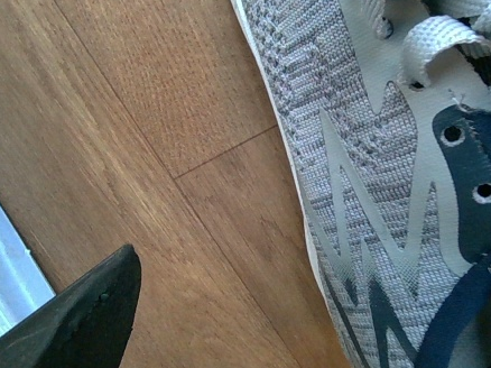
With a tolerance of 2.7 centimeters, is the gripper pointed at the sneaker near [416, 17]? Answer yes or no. No.
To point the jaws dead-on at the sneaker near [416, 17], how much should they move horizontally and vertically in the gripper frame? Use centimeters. right 1.8, up 5.1
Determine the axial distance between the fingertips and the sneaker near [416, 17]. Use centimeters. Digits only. 1.2
